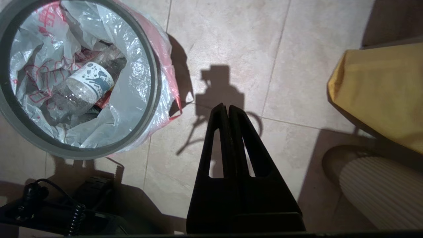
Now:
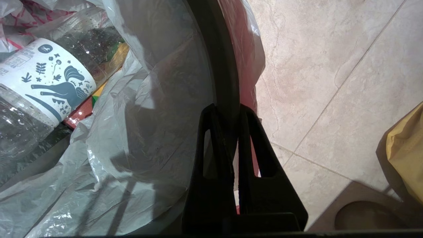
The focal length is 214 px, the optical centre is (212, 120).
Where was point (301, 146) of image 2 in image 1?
[266, 110]
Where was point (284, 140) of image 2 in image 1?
[250, 109]
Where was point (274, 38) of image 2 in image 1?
[216, 42]
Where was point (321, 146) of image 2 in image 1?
[281, 106]
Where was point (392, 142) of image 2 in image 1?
[333, 89]
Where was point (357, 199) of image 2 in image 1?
[333, 145]
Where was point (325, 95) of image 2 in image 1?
[267, 68]
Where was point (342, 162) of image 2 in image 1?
[304, 115]
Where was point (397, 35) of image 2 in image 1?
[297, 16]
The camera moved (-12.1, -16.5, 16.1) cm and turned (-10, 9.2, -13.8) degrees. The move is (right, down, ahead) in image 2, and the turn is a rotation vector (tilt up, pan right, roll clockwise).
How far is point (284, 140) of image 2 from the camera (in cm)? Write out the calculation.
In image 1: (250, 109)
Lens distortion: small
Corrected for the turn = (250, 109) rotated by (10, -9.2, 13.8) degrees = (222, 77)
Parallax in y = 77 − 140 = -63 px
Pixels from centre = 77 − 120 = -43 px
Depth = (focal length × move down − pixels from centre × move ahead) ÷ parallax = (214 × (-16.5) − (-43) × 16.1) ÷ (-63) = (-3531 − (-692.3)) ÷ (-63) = -2838.7 ÷ (-63) = 45.1 cm
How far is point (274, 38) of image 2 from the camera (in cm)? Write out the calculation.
In image 1: (216, 42)
Lens distortion: small
Corrected for the turn = (216, 42) rotated by (10, -9.2, 13.8) degrees = (206, -4)
Parallax in x = 206 − 274 = -68 px
Pixels from centre = 206 − 212 = -6 px
Depth = (focal length × move right − pixels from centre × move ahead) ÷ parallax = (214 × (-12.1) − (-6) × 16.1) ÷ (-68) = (-2589.4 − (-96.6)) ÷ (-68) = -2492.8 ÷ (-68) = 36.7 cm
